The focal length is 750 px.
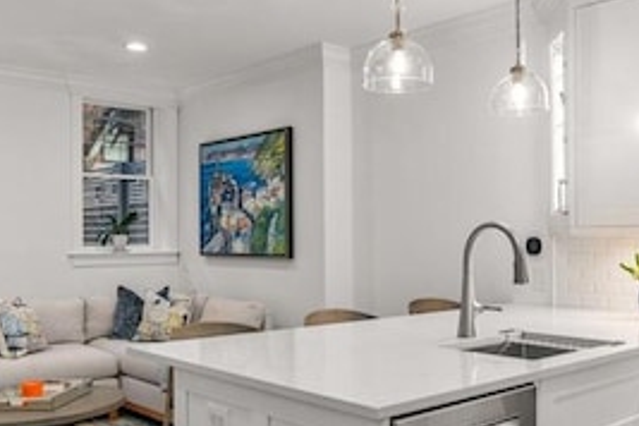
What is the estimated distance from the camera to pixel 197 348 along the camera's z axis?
2510 mm

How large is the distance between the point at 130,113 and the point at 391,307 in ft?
10.6

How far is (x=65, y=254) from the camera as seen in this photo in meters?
6.35

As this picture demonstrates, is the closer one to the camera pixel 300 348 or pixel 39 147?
pixel 300 348

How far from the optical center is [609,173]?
3510mm

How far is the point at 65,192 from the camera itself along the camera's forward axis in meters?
6.39

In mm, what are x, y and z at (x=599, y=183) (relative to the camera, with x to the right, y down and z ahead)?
(1345, -140, 3547)

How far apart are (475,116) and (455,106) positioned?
18 centimetres

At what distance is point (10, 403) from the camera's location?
158 inches

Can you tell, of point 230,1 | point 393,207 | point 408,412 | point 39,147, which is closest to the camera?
point 408,412

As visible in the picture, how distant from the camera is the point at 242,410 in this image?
2154 mm

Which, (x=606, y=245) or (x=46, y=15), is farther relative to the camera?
(x=46, y=15)

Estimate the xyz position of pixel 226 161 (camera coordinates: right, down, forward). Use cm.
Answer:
(-76, -42, 634)

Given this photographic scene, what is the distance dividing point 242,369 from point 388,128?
11.0ft

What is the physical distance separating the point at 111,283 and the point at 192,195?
3.42ft

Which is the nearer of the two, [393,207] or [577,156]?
[577,156]

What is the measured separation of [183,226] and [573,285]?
395cm

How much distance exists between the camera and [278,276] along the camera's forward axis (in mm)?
5813

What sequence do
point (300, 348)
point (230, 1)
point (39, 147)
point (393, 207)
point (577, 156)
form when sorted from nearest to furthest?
point (300, 348)
point (577, 156)
point (230, 1)
point (393, 207)
point (39, 147)

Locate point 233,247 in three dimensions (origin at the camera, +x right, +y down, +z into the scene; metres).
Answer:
(-0.70, 0.29, 6.25)

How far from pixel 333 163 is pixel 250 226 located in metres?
1.05

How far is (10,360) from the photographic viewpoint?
517 centimetres

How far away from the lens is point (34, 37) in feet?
17.1
